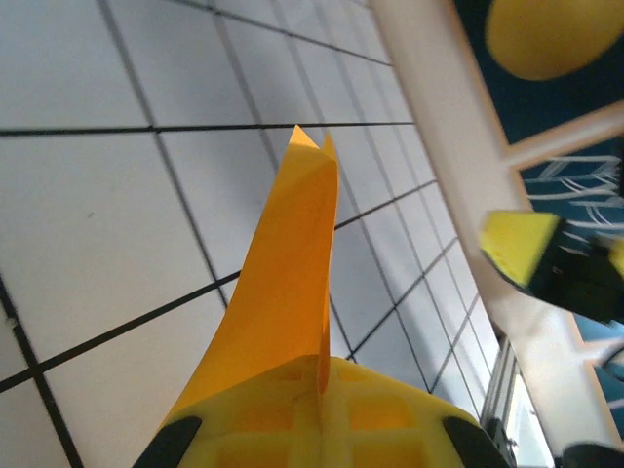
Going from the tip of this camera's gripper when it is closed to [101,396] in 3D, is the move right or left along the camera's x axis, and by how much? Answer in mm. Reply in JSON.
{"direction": "left", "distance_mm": 92}

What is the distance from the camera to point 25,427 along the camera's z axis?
0.145m

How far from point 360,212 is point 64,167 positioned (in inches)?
10.84

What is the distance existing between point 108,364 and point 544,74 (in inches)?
26.51

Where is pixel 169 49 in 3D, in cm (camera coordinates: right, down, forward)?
(-9.5, -12.6, 25.7)

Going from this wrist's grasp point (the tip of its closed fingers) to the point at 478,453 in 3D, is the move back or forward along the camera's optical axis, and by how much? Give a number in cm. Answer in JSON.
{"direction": "back", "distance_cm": 3.9}

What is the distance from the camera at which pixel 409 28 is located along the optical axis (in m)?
0.657

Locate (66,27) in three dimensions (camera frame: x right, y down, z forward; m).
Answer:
(-0.130, -0.112, 0.204)

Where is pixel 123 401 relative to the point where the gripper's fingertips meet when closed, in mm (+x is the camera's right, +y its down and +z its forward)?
(-86, 41, 79)

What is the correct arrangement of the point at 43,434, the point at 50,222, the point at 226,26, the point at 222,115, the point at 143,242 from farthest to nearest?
the point at 226,26 > the point at 222,115 > the point at 143,242 > the point at 50,222 > the point at 43,434

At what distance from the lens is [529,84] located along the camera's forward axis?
1.932ft

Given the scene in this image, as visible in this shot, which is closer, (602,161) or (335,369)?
(335,369)

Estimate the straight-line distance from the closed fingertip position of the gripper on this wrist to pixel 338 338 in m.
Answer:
0.223

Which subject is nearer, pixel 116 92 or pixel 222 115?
pixel 116 92

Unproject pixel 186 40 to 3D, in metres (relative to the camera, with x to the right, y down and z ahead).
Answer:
(-0.088, -0.139, 0.272)

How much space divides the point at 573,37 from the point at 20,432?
73.2cm

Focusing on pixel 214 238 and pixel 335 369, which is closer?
pixel 335 369

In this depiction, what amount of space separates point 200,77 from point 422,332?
33.9 cm

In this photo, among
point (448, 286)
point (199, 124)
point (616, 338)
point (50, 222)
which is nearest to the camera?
point (50, 222)

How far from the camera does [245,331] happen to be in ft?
0.369

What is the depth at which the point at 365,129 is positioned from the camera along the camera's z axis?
18.52 inches

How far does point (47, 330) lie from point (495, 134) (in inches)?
25.88

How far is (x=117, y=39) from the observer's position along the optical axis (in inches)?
8.93

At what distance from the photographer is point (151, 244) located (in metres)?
0.207

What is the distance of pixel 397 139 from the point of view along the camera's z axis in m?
0.549

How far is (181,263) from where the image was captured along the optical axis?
21.8cm

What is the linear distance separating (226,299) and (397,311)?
22.0cm
